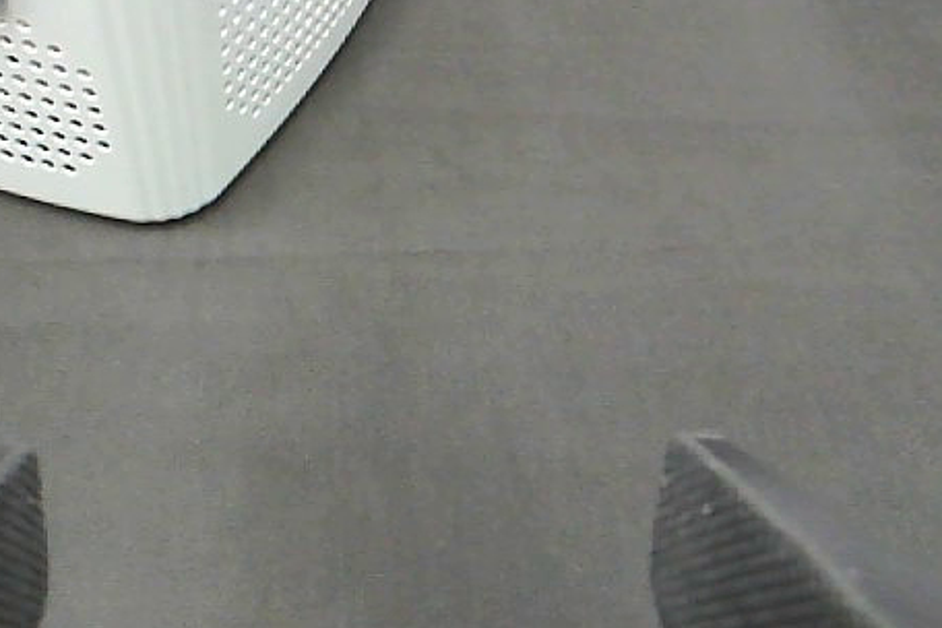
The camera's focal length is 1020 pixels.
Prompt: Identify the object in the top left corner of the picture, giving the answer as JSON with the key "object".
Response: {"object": "perforated plastic basket"}

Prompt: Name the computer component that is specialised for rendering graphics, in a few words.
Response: The graphics processing unit (GPU)

Prompt: Estimate the left/right move needed to align the gripper with the grey perforated basket at <124, 40>. [centimeters]
Response: 8.1 cm left

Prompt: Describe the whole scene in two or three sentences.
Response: A pale, perforated plastic container, which looks like a basket, sits on a plain grey surface and is cut off by the edge of the photo. Two dark, ribbed gripper fingers reach in from the bottom, with open space between them. Nothing is being held.

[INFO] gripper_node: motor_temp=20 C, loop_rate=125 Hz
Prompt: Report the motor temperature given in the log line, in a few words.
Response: 20 C

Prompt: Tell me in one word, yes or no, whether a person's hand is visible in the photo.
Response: No

